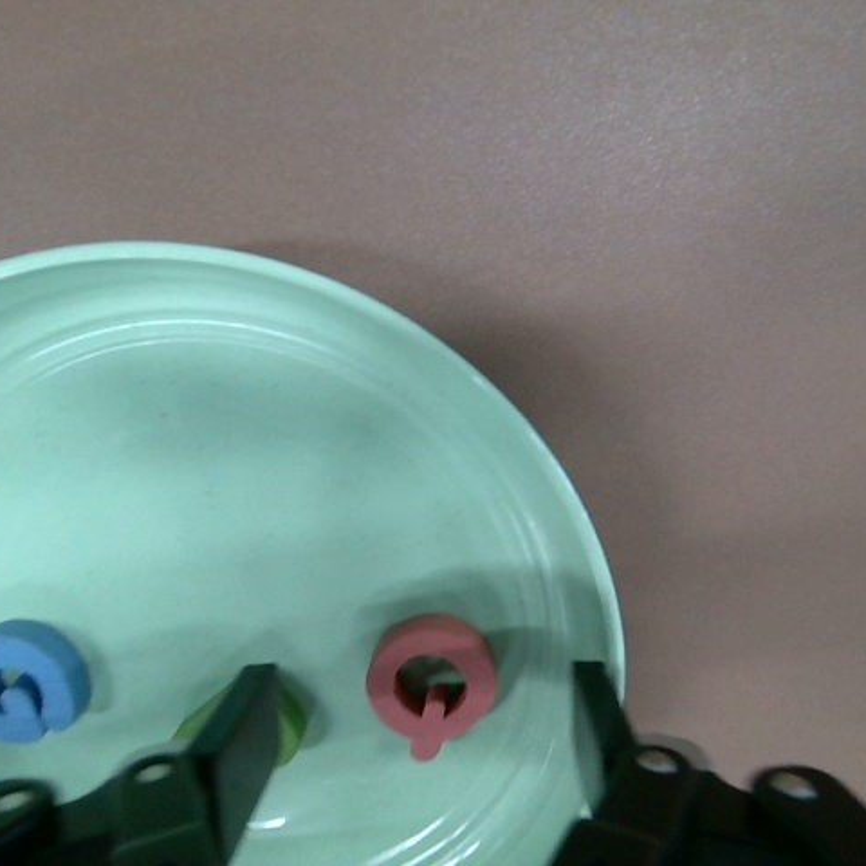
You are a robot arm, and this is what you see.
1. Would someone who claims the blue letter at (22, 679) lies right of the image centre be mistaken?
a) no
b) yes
b)
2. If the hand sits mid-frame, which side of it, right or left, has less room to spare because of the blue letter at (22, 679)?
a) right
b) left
b)
